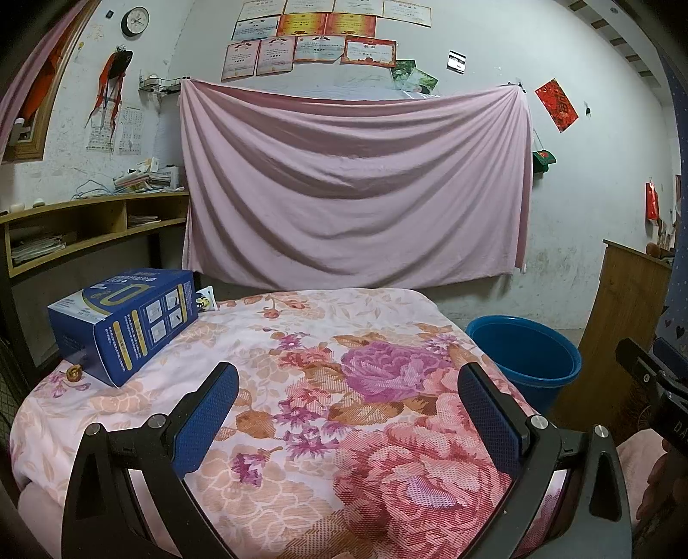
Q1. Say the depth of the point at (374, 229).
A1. ~119.5 centimetres

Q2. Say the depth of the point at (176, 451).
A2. ~5.4 centimetres

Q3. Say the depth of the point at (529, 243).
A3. ~126.2 centimetres

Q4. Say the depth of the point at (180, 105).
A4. ~88.6 centimetres

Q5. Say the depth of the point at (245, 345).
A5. ~29.0 centimetres

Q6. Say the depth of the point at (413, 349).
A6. ~30.9 centimetres

